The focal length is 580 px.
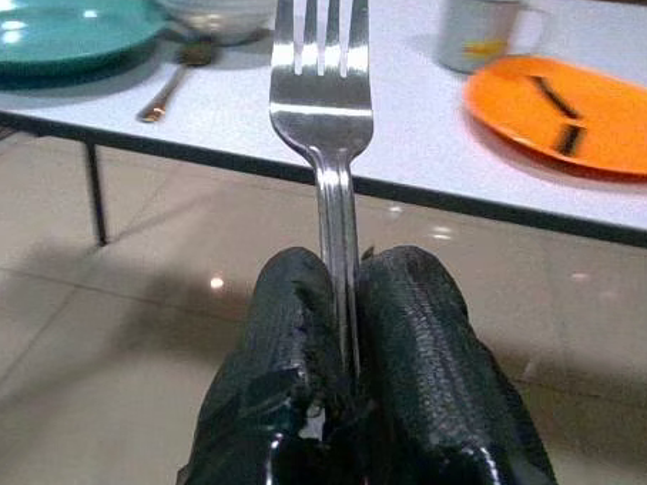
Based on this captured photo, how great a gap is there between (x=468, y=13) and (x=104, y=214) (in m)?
1.02

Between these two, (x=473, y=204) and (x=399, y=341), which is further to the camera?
(x=473, y=204)

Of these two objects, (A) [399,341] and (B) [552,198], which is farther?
(B) [552,198]

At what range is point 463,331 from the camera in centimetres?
7.2

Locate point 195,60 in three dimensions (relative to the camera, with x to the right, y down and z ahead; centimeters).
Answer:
(-11.7, -16.7, 52.2)

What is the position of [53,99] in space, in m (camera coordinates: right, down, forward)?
(-0.214, -0.114, 0.447)

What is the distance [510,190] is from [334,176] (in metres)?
0.30

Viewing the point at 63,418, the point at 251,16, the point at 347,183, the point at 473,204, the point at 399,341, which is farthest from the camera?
the point at 63,418

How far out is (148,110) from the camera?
43.9 centimetres

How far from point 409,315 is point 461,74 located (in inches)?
20.61

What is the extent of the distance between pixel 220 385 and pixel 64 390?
1.06 m

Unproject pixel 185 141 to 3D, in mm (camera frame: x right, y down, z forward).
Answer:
(-98, -71, 406)

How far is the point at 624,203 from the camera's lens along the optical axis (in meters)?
0.39

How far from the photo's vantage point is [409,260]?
86 millimetres

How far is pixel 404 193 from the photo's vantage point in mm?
389

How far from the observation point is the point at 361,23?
14.0cm

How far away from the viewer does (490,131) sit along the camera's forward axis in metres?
0.45

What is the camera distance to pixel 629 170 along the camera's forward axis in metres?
0.40

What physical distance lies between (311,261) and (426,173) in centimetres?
31.9

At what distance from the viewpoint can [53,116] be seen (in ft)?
1.40

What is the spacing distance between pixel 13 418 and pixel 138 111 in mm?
746

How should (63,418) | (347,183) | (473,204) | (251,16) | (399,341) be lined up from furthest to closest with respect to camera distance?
1. (63,418)
2. (251,16)
3. (473,204)
4. (347,183)
5. (399,341)

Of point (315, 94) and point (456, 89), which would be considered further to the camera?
point (456, 89)
